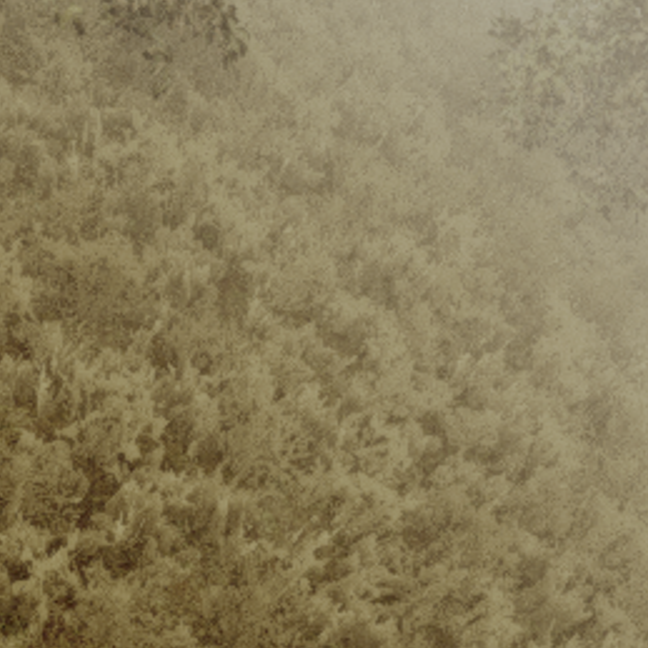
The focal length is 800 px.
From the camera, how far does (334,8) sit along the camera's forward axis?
10.0 meters

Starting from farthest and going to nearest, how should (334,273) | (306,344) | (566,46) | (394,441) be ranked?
(566,46) → (334,273) → (306,344) → (394,441)

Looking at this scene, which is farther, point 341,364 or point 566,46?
point 566,46

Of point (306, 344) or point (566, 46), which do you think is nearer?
point (306, 344)

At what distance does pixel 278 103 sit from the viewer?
25.8ft

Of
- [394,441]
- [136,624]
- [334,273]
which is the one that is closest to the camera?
[136,624]

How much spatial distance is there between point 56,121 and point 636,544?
5324 millimetres

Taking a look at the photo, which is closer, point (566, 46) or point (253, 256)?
point (253, 256)

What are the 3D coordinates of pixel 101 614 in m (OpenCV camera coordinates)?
(-1.06, 1.41, 3.84)

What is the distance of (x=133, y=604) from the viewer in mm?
4031

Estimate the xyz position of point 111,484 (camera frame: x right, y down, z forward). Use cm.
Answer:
(-119, 94, 469)

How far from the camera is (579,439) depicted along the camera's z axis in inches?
257

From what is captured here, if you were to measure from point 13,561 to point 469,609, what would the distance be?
9.13 ft

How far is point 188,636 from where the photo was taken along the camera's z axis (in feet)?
13.6

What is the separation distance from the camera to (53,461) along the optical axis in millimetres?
4472

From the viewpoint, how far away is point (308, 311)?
668cm

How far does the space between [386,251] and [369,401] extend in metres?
1.62

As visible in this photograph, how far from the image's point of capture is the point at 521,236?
843 centimetres

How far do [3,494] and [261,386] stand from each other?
157cm

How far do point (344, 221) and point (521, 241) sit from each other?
236cm

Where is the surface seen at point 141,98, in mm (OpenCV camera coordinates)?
(-1353, -1662, 6990)

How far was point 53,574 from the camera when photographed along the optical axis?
152 inches

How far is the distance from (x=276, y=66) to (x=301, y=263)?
9.45 feet
